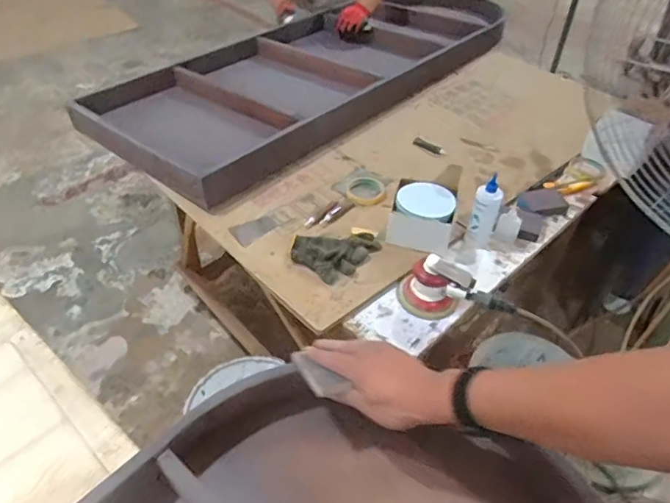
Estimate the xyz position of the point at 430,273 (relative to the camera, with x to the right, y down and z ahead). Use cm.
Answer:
(18.0, 4.1, 97.5)

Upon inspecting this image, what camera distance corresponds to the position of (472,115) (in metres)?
1.551

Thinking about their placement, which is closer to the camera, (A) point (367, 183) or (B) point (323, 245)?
(B) point (323, 245)

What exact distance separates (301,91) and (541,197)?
0.805 metres

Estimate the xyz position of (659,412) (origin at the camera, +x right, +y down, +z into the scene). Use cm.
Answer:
(26.2, 13.0, 41.6)

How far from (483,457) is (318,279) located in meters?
0.483

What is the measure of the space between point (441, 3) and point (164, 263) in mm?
1523

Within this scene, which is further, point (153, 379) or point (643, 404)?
point (153, 379)

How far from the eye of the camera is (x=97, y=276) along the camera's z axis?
205.1 cm

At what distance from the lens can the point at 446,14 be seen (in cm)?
202.4

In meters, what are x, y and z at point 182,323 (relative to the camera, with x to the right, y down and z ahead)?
(-0.560, 0.263, 1.901)

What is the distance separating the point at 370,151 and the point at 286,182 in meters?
0.257

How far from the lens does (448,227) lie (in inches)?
41.72

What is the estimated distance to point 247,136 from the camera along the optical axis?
4.608 ft

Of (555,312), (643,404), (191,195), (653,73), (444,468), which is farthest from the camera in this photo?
(555,312)

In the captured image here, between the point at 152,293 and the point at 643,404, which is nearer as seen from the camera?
the point at 643,404

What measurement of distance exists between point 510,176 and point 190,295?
1199 millimetres

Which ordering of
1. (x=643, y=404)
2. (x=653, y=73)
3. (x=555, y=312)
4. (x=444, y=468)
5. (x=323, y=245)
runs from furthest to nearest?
(x=555, y=312) > (x=653, y=73) > (x=323, y=245) > (x=444, y=468) > (x=643, y=404)

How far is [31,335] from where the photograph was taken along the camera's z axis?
103.2 cm

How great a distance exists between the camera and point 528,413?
0.500m

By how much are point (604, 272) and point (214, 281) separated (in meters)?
1.515

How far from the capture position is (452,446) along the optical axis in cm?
68.1

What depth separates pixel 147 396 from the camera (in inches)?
66.22
